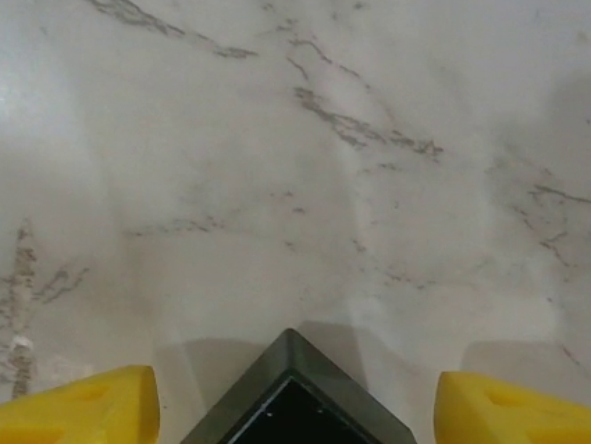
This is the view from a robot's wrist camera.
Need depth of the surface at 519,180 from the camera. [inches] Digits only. 4.1
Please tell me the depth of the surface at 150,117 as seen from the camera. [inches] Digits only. 3.9
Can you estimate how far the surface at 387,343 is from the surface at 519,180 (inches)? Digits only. 1.6
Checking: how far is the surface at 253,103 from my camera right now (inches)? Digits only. 3.9
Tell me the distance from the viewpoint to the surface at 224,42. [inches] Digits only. 3.9
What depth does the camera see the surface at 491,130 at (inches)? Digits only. 4.0
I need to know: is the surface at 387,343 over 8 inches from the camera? Nope
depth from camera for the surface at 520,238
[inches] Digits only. 4.1
